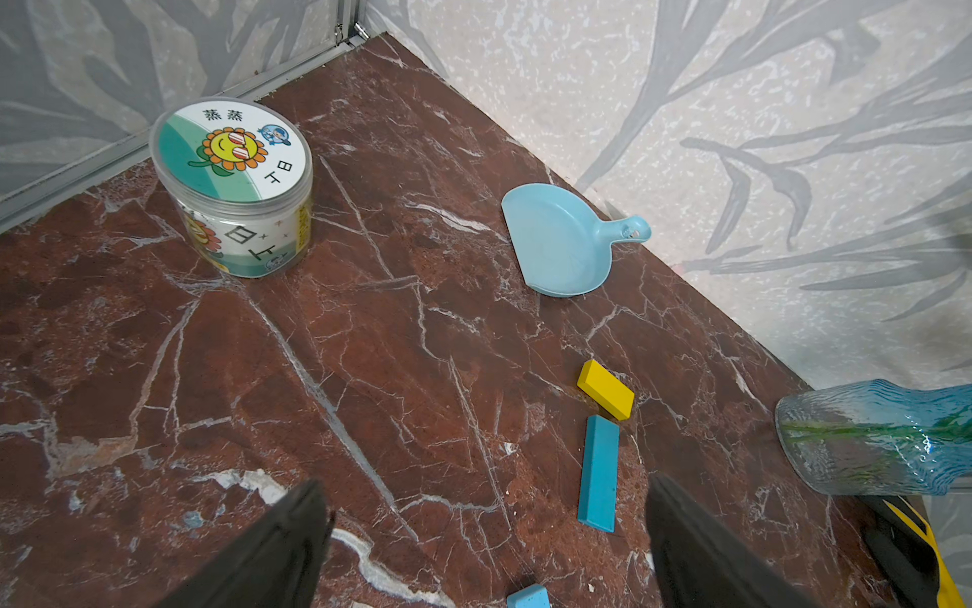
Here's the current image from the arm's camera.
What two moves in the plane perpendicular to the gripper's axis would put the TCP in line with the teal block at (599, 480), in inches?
Right 4.2 in, down 7.4 in
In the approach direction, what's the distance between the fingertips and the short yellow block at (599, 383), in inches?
8.7 in
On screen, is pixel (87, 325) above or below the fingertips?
Above
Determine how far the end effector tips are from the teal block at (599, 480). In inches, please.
10.3 in
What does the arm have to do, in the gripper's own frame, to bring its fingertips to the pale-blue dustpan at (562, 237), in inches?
Right 4.0 in, down 1.6 in, forward 14.4 in
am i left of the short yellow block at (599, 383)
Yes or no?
Yes
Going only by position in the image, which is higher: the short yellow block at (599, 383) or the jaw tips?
The short yellow block at (599, 383)
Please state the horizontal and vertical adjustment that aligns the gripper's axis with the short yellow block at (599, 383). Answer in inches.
Right 4.8 in, down 5.7 in
